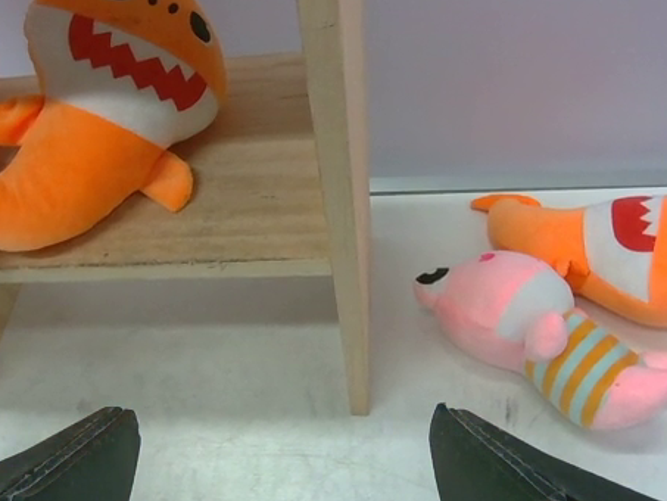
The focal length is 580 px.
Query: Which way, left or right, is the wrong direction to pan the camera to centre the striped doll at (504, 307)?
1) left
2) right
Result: 1)
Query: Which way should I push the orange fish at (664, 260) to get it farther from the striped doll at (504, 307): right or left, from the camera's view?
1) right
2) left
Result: 1)
